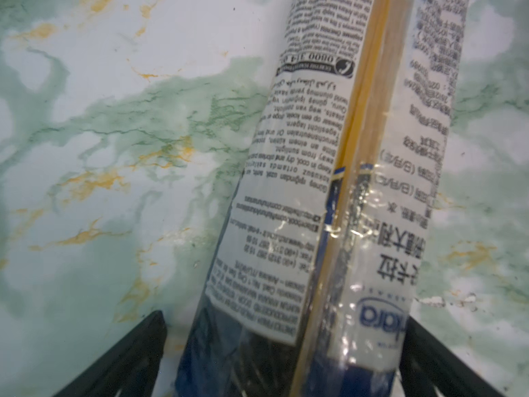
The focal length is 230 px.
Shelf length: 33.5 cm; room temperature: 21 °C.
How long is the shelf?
33.5 cm

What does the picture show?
A long, shiny packet covered in printed text lies on a white and green marbled surface, with dark gripper fingers on either side of its near end.

For the next grasp on the slim text-covered bag @ column 325, row 213, shift left or shift right? Reply in plain English.
Relative to the end effector, the slim text-covered bag @ column 325, row 213 falls on the right.

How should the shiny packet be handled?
Gently, without crushing it

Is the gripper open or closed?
Open, around the packet

